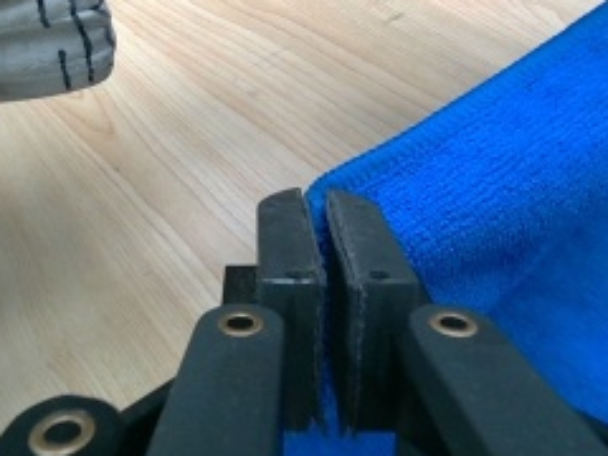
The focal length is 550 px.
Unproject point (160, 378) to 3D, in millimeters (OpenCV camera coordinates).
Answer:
(-50, 52, 190)

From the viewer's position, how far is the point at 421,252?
4.59 inches

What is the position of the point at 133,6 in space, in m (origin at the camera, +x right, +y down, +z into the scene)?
(-0.115, -0.149, 0.354)

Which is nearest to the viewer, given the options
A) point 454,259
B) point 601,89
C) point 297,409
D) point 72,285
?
point 297,409

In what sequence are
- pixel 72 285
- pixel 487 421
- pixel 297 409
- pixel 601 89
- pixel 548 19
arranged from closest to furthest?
pixel 487 421, pixel 297 409, pixel 601 89, pixel 72 285, pixel 548 19

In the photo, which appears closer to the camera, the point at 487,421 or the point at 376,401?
the point at 487,421

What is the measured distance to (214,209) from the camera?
0.24 metres

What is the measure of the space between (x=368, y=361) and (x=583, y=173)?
93mm

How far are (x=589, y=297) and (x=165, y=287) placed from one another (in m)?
0.15

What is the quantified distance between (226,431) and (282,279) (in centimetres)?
2.8

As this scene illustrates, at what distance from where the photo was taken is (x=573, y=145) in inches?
5.55

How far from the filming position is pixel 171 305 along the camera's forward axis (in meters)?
0.21

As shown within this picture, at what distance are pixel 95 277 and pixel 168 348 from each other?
0.05 meters

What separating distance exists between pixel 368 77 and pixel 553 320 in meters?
0.15

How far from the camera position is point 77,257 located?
0.23 m

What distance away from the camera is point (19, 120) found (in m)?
0.29

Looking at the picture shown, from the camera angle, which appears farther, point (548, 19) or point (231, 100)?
point (548, 19)

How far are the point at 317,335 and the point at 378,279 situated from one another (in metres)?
0.01

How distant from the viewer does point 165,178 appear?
0.25 meters

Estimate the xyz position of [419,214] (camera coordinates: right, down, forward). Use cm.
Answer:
(2.4, -0.3, 12.0)

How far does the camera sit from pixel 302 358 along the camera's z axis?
3.12 inches

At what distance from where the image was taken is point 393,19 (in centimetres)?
31.9

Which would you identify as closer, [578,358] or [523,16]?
[578,358]
